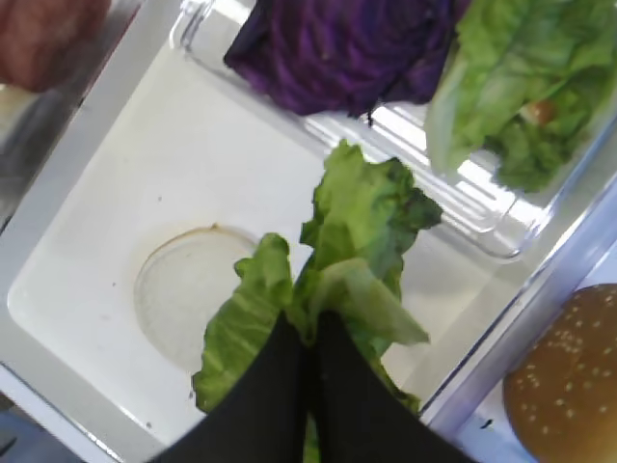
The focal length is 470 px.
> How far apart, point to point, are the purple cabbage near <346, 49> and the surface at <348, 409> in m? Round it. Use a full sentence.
The 3D distance between the purple cabbage near <346, 49> and the surface at <348, 409> comes to 0.19m.
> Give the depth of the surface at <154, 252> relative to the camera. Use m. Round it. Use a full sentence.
The surface at <154, 252> sits 0.29m from the camera.
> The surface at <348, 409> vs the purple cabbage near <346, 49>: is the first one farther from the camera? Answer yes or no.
No
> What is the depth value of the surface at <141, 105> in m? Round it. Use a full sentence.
From the lens, the surface at <141, 105> is about 0.29m away.
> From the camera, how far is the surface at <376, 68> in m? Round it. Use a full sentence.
Looking through the camera, the surface at <376, 68> is about 0.23m away.
